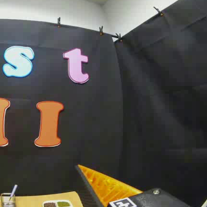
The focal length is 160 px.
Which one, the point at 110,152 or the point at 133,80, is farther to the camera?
the point at 133,80

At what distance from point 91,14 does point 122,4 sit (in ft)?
1.447

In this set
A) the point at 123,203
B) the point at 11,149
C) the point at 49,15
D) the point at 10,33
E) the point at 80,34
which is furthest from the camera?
the point at 49,15

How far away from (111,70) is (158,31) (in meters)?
0.495

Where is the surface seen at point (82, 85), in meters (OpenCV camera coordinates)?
(-0.127, -0.127, 0.957)

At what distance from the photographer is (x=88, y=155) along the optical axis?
0.889 meters

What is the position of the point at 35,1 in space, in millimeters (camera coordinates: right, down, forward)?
(-609, -1356, 1322)

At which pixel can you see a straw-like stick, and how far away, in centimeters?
(14, 189), 55.2 centimeters

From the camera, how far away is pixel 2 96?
0.705 m

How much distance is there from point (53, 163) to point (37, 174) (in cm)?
12.0

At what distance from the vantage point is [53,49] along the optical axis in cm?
91.5

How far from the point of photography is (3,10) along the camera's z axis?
1.090 metres

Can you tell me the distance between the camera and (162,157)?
828 mm

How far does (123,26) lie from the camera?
62.96 inches

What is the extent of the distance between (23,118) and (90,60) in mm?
616

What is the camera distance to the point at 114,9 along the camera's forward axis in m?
1.712

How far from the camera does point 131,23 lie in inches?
58.71

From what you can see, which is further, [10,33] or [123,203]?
[10,33]
